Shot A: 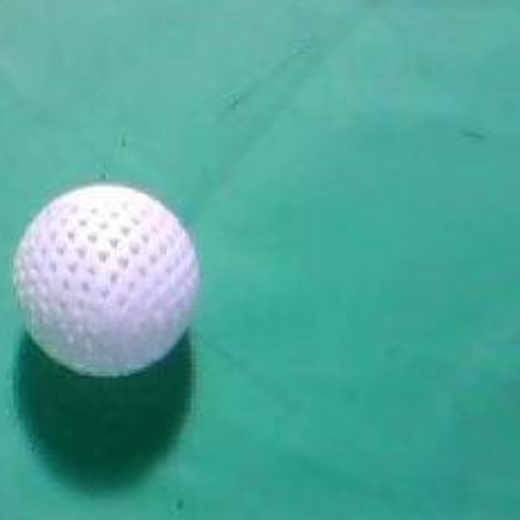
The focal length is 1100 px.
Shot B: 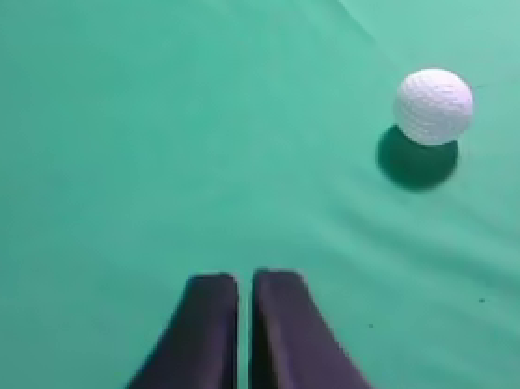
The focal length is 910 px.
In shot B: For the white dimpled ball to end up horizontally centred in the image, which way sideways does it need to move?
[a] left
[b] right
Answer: [a]
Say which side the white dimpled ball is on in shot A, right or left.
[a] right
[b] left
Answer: [b]
